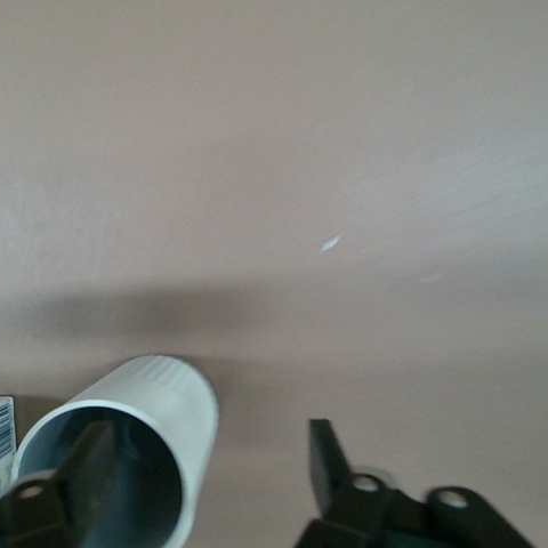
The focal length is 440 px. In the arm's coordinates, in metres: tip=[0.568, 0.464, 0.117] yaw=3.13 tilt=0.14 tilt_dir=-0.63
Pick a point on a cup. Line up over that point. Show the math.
Cup: at (163, 399)
Where the gripper would land: (243, 363)
Offset right in the image ≈ -0.031 m
Offset up in the image ≈ -0.001 m
Image right, in the arm's axes = (cos(yaw), sin(yaw)) = (cos(3.13), sin(3.13)) = (-1.000, 0.012)
Image up, in the arm's axes = (-sin(yaw), cos(yaw)) = (-0.012, -1.000)
Move = offset right × image right + offset up × image up = -0.031 × (-1.000, 0.012) + (-0.001) × (-0.012, -1.000) = (0.031, 0.001) m
Target = tip + move = (0.568, 0.464) + (0.031, 0.001) = (0.599, 0.465) m
Distance to move = √(0.031² + 0.001²) = 0.031 m
Already lined up (within 0.02 m)? 0.031 ≥ 0.02, so no
